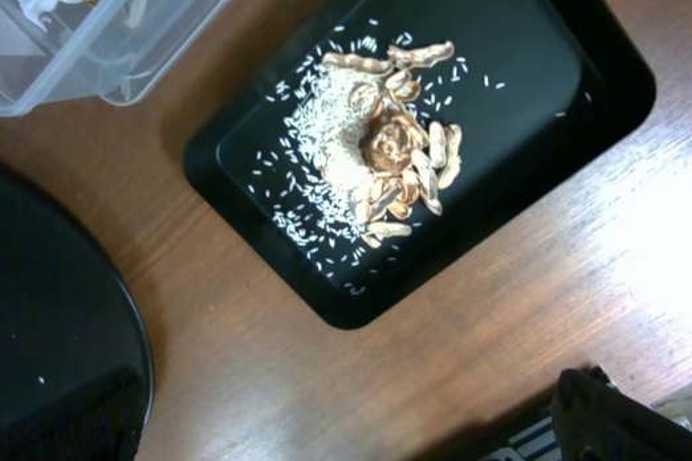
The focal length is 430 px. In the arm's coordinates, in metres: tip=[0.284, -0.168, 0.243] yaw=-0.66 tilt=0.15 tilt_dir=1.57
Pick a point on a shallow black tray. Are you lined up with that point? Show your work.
Shallow black tray: at (540, 41)
Going straight down, the gripper lands at: (376, 180)
Gap right in the picture ≈ 0.107 m
Gap up in the picture ≈ 0.096 m
Picture right, in the arm's axes = (cos(yaw), sin(yaw)) = (cos(-0.66), sin(-0.66)) = (0.790, -0.613)
Picture up, in the arm's axes = (-sin(yaw), cos(yaw)) = (0.613, 0.790)
Move = gap right · picture right + gap up · picture up = 0.107 · (0.790, -0.613) + 0.096 · (0.613, 0.790) = (0.143, 0.010) m
Target = tip + move = (0.284, -0.168) + (0.143, 0.010) = (0.427, -0.158) m
Length of the move = √(0.143² + 0.010²) = 0.143 m
Lined up (within 0.02 m)? 0.143 ≥ 0.02, so no
